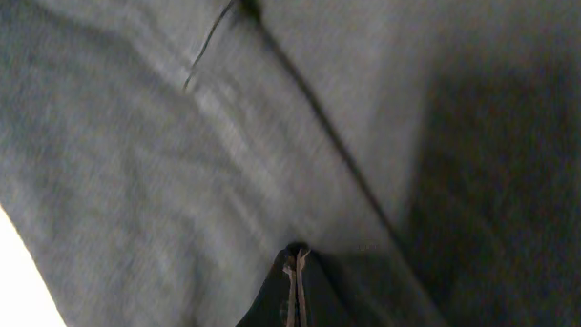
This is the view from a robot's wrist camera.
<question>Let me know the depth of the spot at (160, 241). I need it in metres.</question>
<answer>Estimated at 0.099 m.</answer>
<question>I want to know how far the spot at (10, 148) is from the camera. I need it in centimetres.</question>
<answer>That's 9.9 cm.</answer>
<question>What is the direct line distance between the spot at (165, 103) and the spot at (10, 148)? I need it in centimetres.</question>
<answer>Looks like 5.1 cm.</answer>
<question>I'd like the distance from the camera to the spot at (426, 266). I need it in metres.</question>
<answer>I'd estimate 0.100 m.</answer>
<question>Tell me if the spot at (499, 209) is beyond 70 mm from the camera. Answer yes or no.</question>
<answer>Yes</answer>
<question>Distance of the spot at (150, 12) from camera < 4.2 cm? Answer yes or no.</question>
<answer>No</answer>
